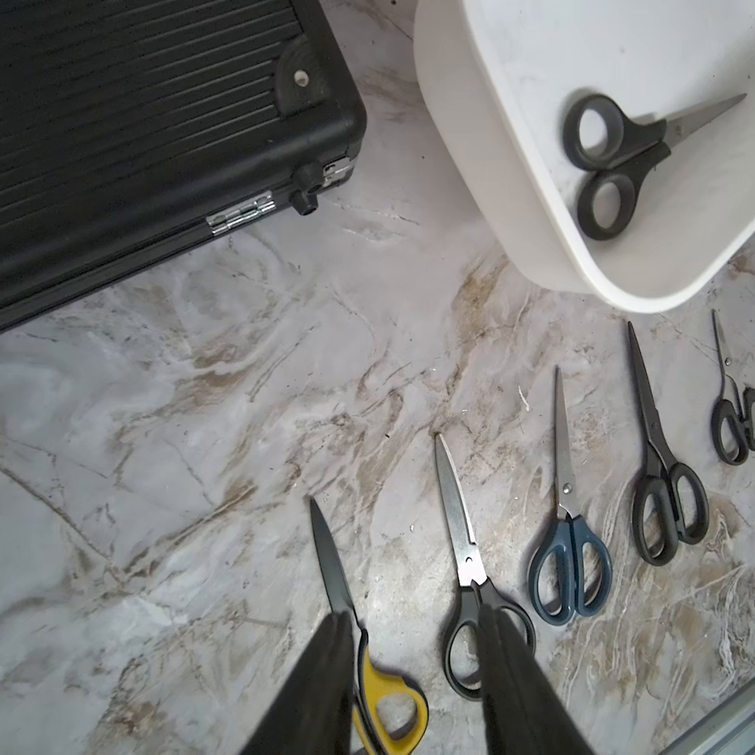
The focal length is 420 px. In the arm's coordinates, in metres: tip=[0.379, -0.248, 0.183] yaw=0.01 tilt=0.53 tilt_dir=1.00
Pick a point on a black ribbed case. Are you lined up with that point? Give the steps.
Black ribbed case: at (50, 131)
Spot straight below the gripper: (335, 470)
Offset right in the image ≈ -0.109 m
Offset up in the image ≈ 0.138 m
Image right, in the arm's axes = (cos(yaw), sin(yaw)) = (cos(0.01), sin(0.01)) = (1.000, 0.010)
Image up, in the arm's axes = (-sin(yaw), cos(yaw)) = (-0.010, 1.000)
Move = offset right × image right + offset up × image up = -0.109 × (1.000, 0.010) + 0.138 × (-0.010, 1.000) = (-0.110, 0.137) m
Target = tip + move = (0.379, -0.248) + (-0.110, 0.137) = (0.269, -0.111) m
Length of the move = √((-0.110)² + 0.137²) = 0.176 m
Lined up (within 0.02 m)? 0.176 ≥ 0.02, so no
